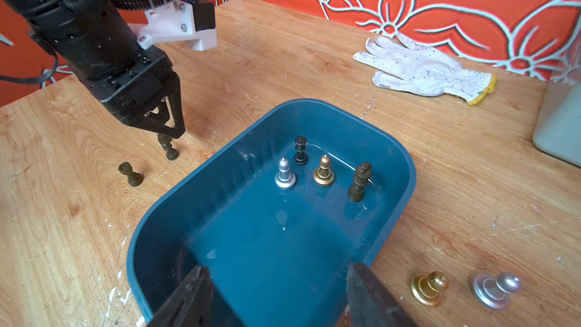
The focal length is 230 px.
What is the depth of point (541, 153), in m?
0.29
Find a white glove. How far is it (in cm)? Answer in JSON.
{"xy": [431, 75], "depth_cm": 38.4}
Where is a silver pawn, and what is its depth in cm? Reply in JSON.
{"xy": [284, 178], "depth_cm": 28.2}
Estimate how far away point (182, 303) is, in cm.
7.2
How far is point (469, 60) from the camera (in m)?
0.43
